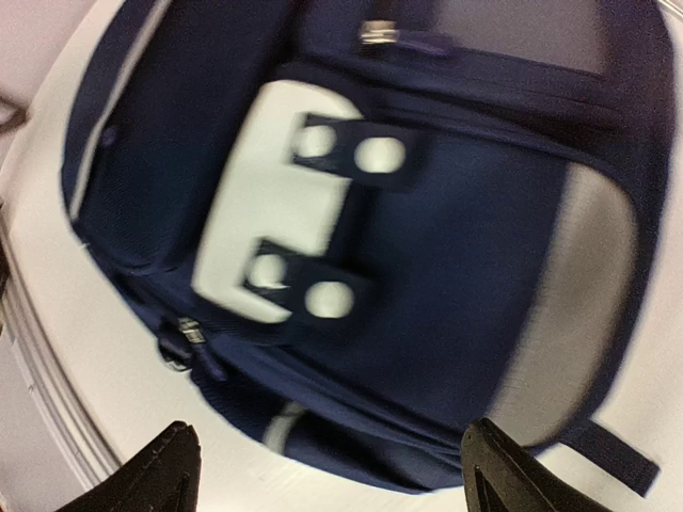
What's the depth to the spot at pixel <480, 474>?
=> Maybe 8.5 centimetres.
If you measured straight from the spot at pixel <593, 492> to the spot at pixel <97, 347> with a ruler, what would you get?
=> Looks like 48.6 centimetres.
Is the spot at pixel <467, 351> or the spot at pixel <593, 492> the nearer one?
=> The spot at pixel <467, 351>, by the look of it.
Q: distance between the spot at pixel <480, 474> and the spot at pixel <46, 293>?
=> My estimate is 53.3 centimetres.
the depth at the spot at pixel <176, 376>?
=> Around 30.3 centimetres.
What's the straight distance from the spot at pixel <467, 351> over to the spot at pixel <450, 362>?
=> approx 0.8 centimetres
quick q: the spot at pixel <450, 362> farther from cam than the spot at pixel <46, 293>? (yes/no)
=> No.
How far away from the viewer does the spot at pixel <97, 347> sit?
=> It's roughly 34.6 centimetres from the lens.
